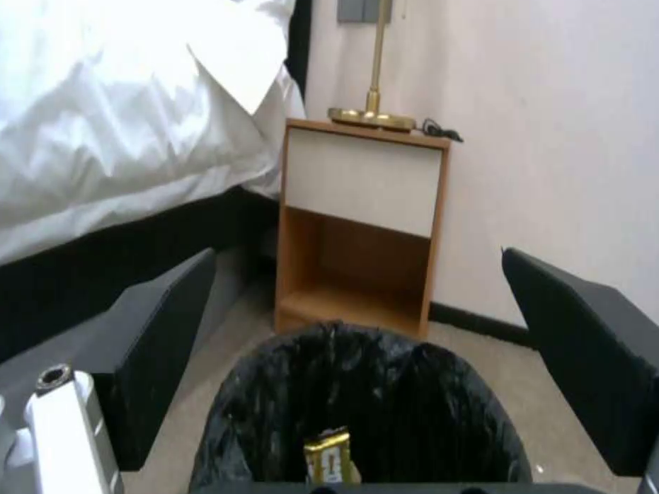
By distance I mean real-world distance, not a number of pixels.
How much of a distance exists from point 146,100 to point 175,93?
6.0 cm

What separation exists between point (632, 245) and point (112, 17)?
3.995 feet

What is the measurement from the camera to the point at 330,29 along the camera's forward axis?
111.1 centimetres

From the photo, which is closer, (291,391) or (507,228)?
(291,391)

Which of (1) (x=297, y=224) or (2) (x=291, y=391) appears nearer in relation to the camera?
(2) (x=291, y=391)

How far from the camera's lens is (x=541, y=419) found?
78.4cm

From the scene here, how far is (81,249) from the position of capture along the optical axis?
47.7 centimetres

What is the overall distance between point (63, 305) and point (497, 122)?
1045 millimetres

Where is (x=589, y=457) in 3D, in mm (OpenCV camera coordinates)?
(533, 324, 702)

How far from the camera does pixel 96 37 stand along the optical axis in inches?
17.38

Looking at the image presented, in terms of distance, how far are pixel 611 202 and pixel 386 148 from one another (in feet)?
2.136

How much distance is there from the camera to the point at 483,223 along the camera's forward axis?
104.4 cm

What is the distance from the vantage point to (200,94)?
0.595 metres

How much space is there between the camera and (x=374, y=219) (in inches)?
32.17

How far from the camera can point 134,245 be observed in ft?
1.873

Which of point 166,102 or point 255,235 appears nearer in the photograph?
point 166,102

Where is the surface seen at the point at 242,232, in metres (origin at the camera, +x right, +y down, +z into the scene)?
(-0.227, -0.028, 0.907)
